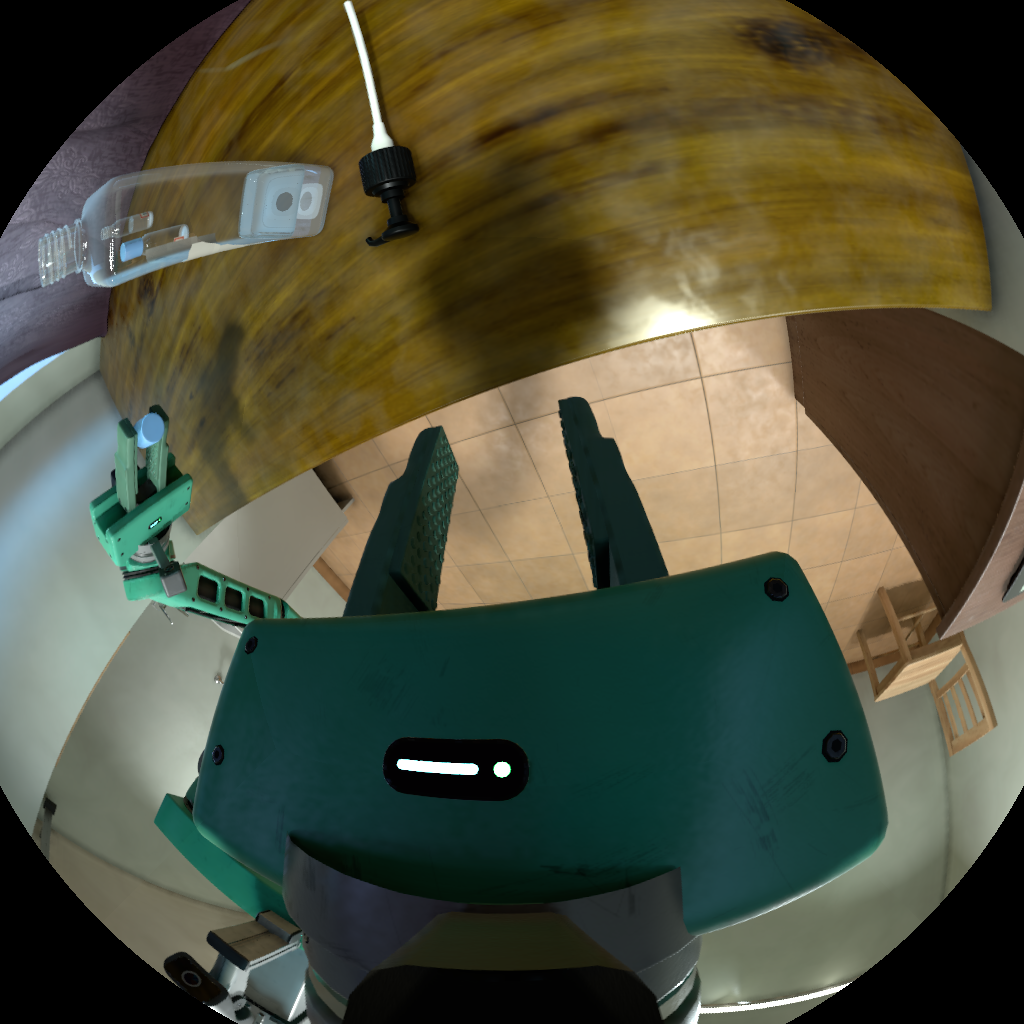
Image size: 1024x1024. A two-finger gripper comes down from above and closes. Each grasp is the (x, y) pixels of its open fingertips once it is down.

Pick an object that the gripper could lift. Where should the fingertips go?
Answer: [[369, 206], [435, 186]]

